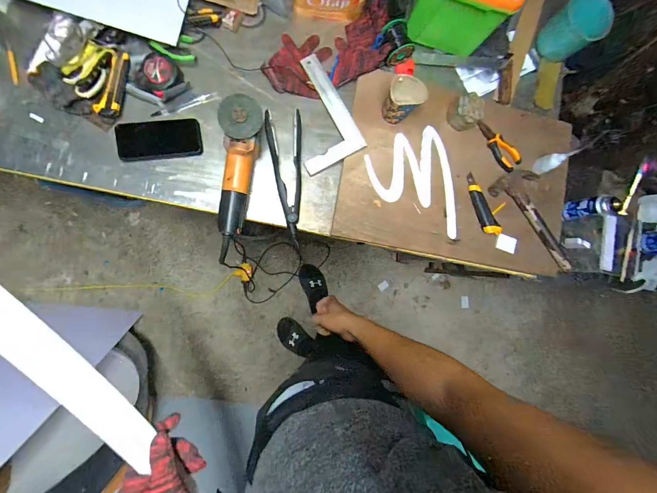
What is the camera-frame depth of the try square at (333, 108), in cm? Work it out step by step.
Edge pixels: (300, 60), (352, 154)
Real size parallel to the image plane ≈ 25.5 cm
Size in the image = √((352 - 300)² + (154 - 60)²) = 107 px
Focal length ≈ 290 px
Depth = focal length · real size / size in the image = 290 · 25.5 / 107 = 69.1 cm
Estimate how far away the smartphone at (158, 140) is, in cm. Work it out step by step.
Edge pixels: (116, 143), (201, 136)
Real size parallel to the image plane ≈ 18.7 cm
Size in the image = √((201 - 116)² + (143 - 136)²) = 85 px
Depth = focal length · real size / size in the image = 290 · 18.7 / 85 = 63.8 cm
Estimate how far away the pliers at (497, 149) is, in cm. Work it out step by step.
Edge pixels: (477, 122), (517, 165)
Real size parallel to the image plane ≈ 14.8 cm
Size in the image = √((517 - 477)² + (165 - 122)²) = 59 px
Depth = focal length · real size / size in the image = 290 · 14.8 / 59 = 72.7 cm
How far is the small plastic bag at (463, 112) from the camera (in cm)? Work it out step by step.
Edge pixels: (446, 114), (484, 114)
Real size parallel to the image plane ≈ 9.3 cm
Size in the image = 484 - 446 = 38 px
Depth = focal length · real size / size in the image = 290 · 9.3 / 38 = 71.0 cm
